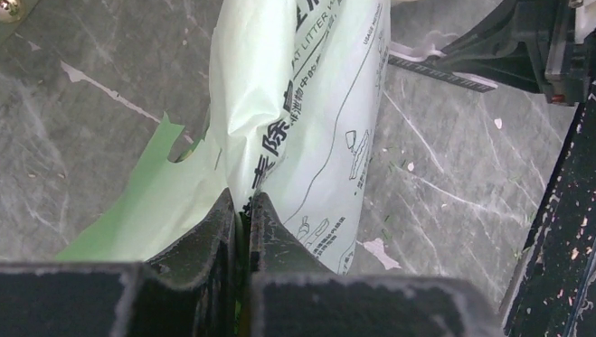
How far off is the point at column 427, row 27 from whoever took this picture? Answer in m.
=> 0.385 m
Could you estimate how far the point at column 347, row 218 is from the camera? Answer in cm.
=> 17.5 cm
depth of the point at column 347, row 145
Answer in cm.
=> 15.8 cm
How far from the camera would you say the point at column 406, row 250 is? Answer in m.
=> 0.352 m
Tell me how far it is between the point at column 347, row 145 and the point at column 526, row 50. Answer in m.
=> 0.162 m
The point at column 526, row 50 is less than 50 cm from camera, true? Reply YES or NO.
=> YES
